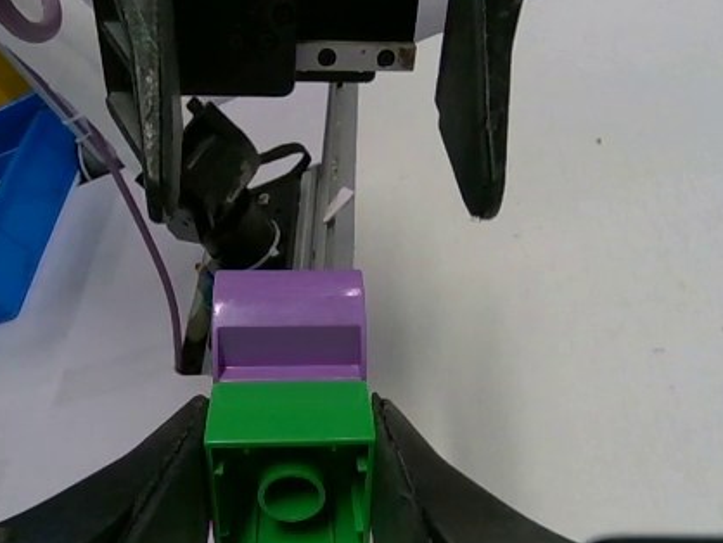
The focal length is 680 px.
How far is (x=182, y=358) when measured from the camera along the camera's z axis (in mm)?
574

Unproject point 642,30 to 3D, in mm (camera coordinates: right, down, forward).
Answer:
(240, -205, 612)

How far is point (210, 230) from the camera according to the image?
1.781 ft

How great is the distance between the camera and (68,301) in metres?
0.726

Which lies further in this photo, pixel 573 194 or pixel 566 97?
pixel 566 97

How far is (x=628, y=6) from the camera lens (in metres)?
0.644

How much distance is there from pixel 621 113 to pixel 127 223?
528mm

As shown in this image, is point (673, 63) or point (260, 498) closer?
point (260, 498)

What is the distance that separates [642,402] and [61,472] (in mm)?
457

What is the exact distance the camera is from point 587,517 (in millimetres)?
361

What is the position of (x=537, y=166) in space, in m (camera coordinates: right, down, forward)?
(0.139, -0.082, 0.557)

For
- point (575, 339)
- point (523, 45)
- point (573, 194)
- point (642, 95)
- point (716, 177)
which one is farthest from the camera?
point (523, 45)

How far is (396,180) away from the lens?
0.621 metres

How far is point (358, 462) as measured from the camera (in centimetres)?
12.6

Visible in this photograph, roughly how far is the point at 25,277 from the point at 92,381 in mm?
242

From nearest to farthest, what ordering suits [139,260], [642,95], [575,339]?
[575,339]
[642,95]
[139,260]

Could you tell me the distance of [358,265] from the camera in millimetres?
569

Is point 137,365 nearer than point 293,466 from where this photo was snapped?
No

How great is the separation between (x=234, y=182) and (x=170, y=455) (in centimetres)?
44.2

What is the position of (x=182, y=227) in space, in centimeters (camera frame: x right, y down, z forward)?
(-14.4, -3.5, 54.3)

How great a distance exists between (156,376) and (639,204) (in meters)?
0.408

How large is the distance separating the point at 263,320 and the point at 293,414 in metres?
0.022

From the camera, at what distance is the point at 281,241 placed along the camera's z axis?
2.011 ft
